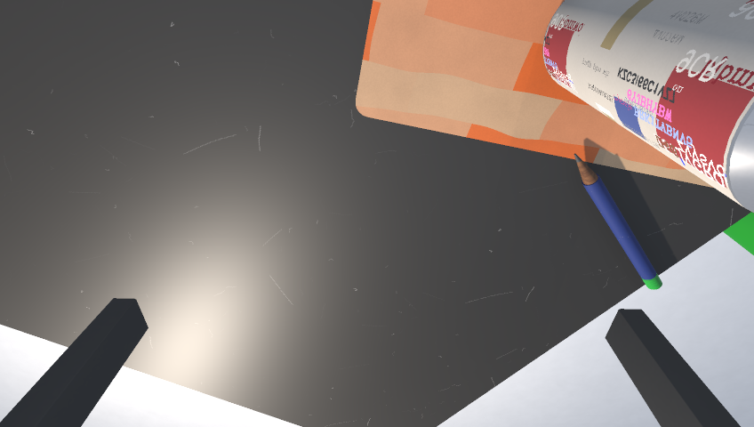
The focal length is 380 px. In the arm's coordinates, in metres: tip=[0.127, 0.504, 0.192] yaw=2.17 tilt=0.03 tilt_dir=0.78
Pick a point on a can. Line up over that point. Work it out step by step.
Can: pixel (667, 78)
Spot straight below the gripper: (378, 109)
Gap right in the image: about 0.083 m
Gap up in the image: about 0.042 m
Image right, in the arm's axes = (cos(yaw), sin(yaw)) = (cos(2.17), sin(2.17)) = (-0.564, 0.826)
Image up, in the arm's axes = (-sin(yaw), cos(yaw)) = (-0.826, -0.564)
Move = gap right * image right + gap up * image up = 0.083 * (-0.564, 0.826) + 0.042 * (-0.826, -0.564) = (-0.082, 0.045) m
Goal = tip + move = (0.127, 0.504) + (-0.082, 0.045) = (0.045, 0.549) m
Distance to move = sqrt((-0.082)^2 + 0.045^2) = 0.094 m
Already lined up (within 0.02 m)? 0.094 >= 0.02, so no
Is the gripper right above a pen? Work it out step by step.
Pen: pixel (618, 225)
Spot straight below the gripper: (378, 109)
Gap right in the image: about 0.158 m
Gap up in the image: about -0.072 m
Image right, in the arm's axes = (cos(yaw), sin(yaw)) = (cos(2.17), sin(2.17)) = (-0.564, 0.826)
Image up, in the arm's axes = (-sin(yaw), cos(yaw)) = (-0.826, -0.564)
Move = gap right * image right + gap up * image up = 0.158 * (-0.564, 0.826) + (-0.072) * (-0.826, -0.564) = (-0.030, 0.171) m
Goal = tip + move = (0.127, 0.504) + (-0.030, 0.171) = (0.097, 0.675) m
Distance to move = sqrt((-0.030)^2 + 0.171^2) = 0.174 m
Lined up (within 0.02 m)? 0.174 >= 0.02, so no
